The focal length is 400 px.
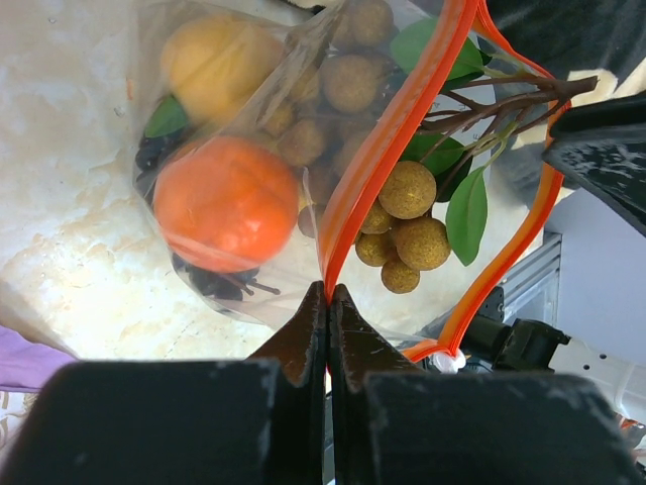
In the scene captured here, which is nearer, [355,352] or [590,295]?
[355,352]

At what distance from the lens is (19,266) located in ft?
0.854

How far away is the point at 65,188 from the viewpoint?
0.267 metres

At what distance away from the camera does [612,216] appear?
2.214 ft

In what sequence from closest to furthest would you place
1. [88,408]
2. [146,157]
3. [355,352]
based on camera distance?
[88,408] < [355,352] < [146,157]

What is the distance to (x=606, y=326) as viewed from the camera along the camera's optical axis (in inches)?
29.50

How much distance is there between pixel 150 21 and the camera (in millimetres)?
276

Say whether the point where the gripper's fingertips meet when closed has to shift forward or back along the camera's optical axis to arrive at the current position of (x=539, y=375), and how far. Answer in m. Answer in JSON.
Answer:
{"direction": "back", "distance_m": 0.116}

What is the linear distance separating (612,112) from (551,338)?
41.4 cm

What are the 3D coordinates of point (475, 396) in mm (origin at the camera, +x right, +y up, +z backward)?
(12, -13, -32)

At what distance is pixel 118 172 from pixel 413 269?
220 millimetres

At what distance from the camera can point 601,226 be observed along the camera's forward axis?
0.695m

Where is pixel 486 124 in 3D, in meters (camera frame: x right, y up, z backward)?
(0.073, 0.055, -0.181)

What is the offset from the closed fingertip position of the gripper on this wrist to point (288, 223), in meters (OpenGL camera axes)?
(-0.024, 0.030, -0.074)

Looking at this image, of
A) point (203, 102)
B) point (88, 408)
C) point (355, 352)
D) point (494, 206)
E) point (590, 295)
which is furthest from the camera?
point (590, 295)

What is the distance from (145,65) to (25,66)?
0.232ft

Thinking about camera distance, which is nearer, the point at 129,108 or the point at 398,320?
the point at 129,108

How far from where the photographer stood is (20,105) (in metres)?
0.244

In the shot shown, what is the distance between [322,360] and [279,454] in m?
0.040

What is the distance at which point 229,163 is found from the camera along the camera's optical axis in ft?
0.706

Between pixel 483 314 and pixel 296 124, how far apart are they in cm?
52.1

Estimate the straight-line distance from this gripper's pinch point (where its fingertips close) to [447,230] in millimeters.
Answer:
76

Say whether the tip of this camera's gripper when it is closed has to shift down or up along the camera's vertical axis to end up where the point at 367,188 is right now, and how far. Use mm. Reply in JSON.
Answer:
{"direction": "up", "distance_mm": 36}

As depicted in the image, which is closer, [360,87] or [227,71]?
[360,87]

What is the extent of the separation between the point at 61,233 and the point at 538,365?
51.5cm

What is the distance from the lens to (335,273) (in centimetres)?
12.0

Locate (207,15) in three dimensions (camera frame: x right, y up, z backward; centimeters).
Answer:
(-9.1, 17.1, -29.4)
